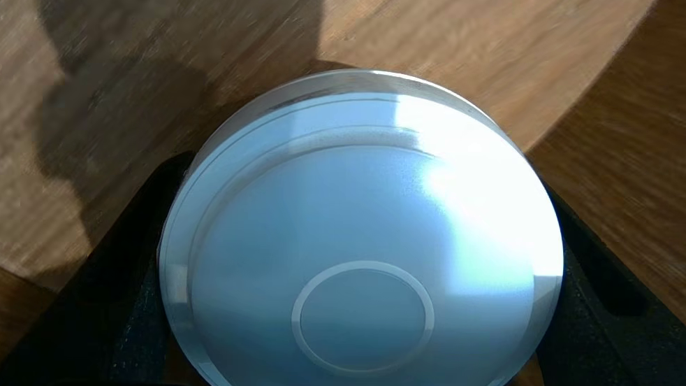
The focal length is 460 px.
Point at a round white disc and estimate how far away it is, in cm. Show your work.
Position in the image: (359, 256)
Edge pixels: (159, 246), (564, 251)
Span in the image = sqrt((564 - 159)^2 + (251 - 246)^2) = 405 px
Real span ≈ 7.4 cm
Distance from the camera = focal length * real span / span in the image = 460 * 7.4 / 405 = 8.4 cm
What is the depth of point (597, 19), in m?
0.145
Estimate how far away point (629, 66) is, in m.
0.146
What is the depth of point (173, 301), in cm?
8.8
